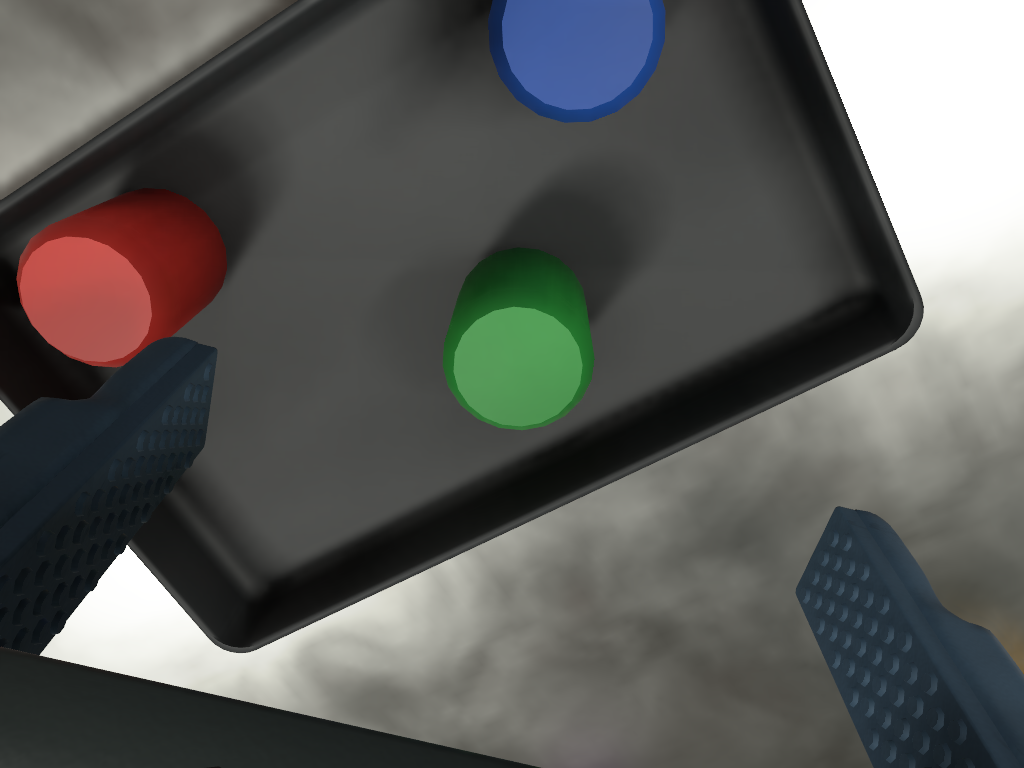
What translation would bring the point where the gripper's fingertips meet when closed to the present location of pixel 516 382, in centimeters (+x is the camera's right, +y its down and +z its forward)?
(-0.1, -1.7, 4.7)

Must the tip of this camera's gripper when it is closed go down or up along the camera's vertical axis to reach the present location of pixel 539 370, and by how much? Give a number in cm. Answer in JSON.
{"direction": "up", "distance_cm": 1.9}

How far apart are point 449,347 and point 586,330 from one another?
1.26 inches

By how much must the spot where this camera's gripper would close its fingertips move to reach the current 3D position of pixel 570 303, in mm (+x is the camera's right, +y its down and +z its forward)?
(12, -35, 48)

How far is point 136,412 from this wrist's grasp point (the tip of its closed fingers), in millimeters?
65

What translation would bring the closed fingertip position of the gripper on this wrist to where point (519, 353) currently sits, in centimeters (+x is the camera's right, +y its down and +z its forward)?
(0.0, -2.3, 4.4)

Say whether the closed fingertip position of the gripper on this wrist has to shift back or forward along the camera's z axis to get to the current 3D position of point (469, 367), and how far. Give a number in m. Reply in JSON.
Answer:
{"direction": "forward", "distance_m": 0.046}

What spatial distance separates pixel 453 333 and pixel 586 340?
31 millimetres

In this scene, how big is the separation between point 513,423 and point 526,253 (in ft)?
0.159

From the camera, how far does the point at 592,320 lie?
0.778ft

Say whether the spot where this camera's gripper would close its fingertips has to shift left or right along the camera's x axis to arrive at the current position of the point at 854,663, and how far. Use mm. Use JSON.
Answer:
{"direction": "right", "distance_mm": 52}

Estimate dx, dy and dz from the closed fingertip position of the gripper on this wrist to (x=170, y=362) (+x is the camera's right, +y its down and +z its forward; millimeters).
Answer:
(-55, -20, -19)

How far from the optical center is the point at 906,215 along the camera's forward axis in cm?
22.6

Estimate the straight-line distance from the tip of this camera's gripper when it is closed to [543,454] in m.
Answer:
0.102

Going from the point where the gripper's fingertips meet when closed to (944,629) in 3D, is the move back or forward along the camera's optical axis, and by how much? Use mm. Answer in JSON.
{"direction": "back", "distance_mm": 31}

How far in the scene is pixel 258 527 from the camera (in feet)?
0.879

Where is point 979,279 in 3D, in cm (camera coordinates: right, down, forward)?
(12.8, -2.9, 23.2)

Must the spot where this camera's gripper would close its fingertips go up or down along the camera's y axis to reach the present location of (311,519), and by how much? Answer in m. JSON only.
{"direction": "down", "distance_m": 0.026}

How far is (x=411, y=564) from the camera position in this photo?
9.61 inches

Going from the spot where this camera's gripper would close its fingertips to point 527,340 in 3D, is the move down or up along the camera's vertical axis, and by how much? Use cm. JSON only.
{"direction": "up", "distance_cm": 2.6}
